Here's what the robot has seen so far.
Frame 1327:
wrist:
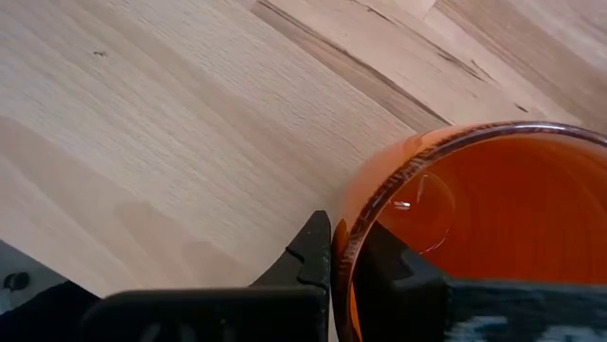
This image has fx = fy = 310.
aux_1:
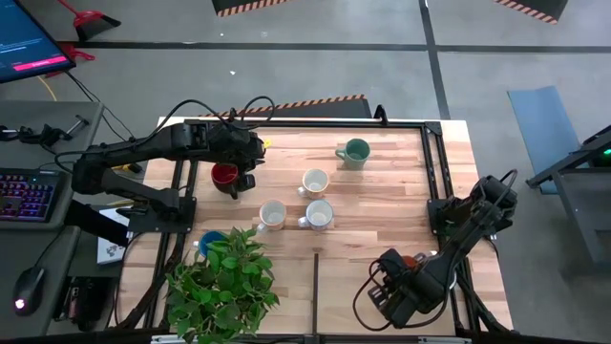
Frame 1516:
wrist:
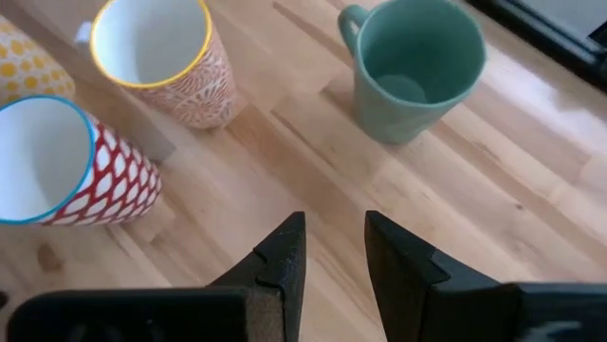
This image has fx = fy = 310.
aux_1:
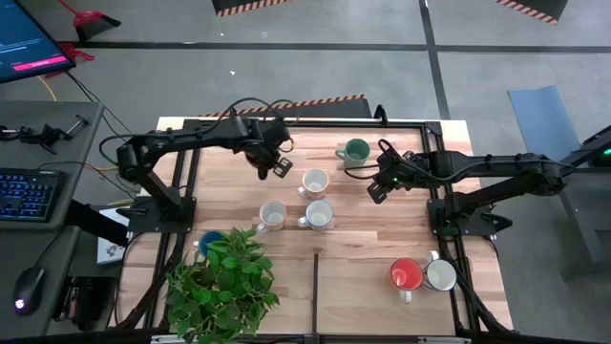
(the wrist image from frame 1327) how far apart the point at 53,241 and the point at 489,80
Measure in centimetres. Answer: 31.1 centimetres
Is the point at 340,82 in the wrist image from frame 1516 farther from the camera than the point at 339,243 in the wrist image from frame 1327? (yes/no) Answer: Yes
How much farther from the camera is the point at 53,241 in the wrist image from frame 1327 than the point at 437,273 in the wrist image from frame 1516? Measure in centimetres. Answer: 12.6 centimetres
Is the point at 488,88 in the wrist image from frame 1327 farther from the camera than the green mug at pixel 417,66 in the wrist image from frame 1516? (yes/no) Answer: No
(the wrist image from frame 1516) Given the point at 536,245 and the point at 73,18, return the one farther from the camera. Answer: The point at 73,18
